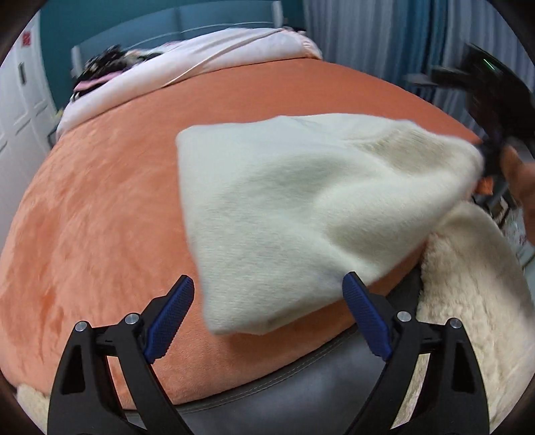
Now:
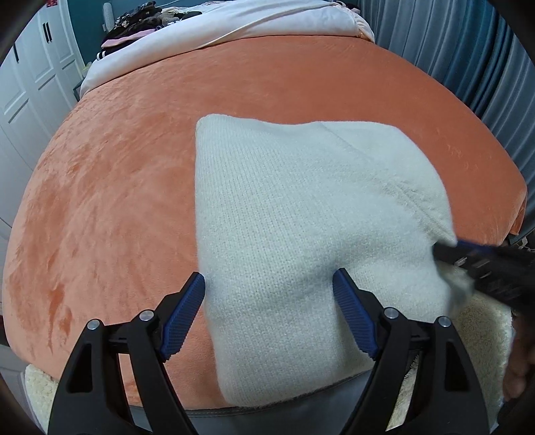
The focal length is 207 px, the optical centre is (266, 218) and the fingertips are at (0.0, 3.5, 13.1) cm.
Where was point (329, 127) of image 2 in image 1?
[294, 117]
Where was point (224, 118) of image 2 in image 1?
[200, 127]
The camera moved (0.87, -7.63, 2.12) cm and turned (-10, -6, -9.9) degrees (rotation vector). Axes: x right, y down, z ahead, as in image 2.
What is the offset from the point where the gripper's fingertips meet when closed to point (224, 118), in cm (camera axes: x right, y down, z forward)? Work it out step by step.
Match in image 1: (200, 127)
Lens distortion: too large to triangulate
Estimated depth: about 21.7 cm
Right of the camera: about -4.9 cm
Down from the camera: about -11.5 cm
From the fingertips = (right, down, depth) - fingertips = (-4.9, -11.5, 21.7) - (0.0, 3.5, 13.1) = (-4.9, -15.0, 8.6) cm
Is that point where the fingertips would close? no
